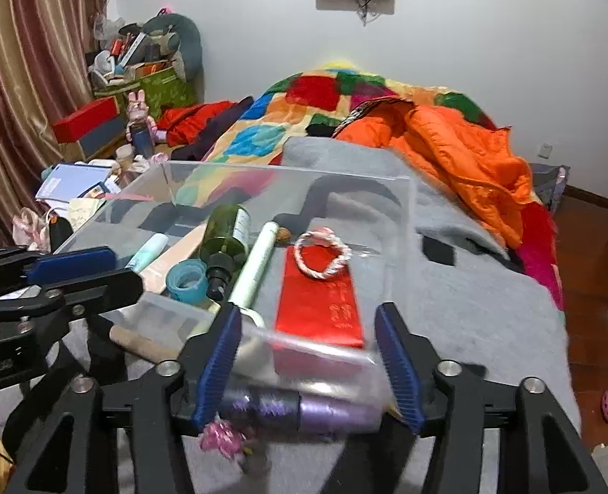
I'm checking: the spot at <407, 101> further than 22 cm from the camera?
Yes
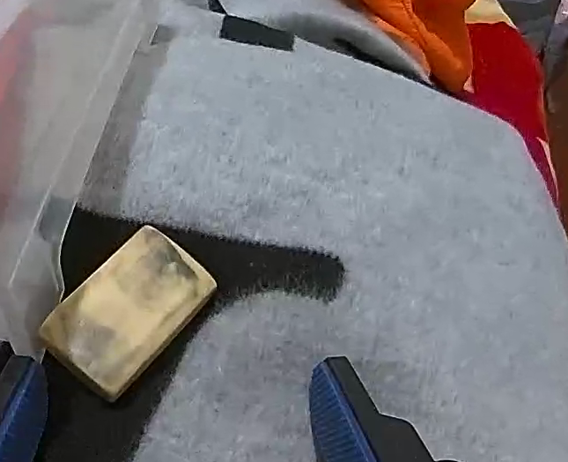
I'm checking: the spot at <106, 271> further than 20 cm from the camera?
No
